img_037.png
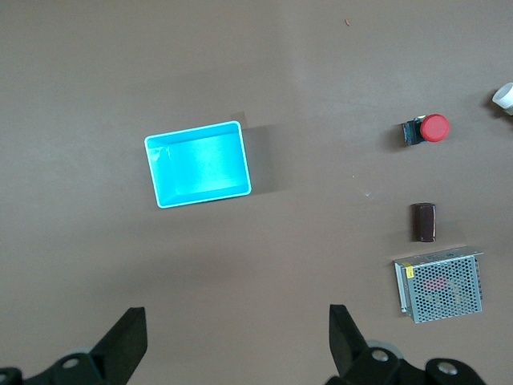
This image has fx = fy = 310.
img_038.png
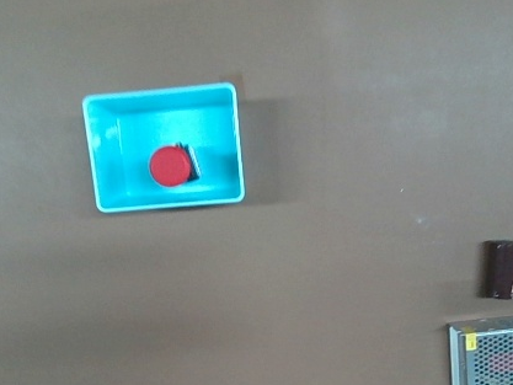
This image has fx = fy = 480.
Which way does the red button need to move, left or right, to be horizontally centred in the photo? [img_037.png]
left

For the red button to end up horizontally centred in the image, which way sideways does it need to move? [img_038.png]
right

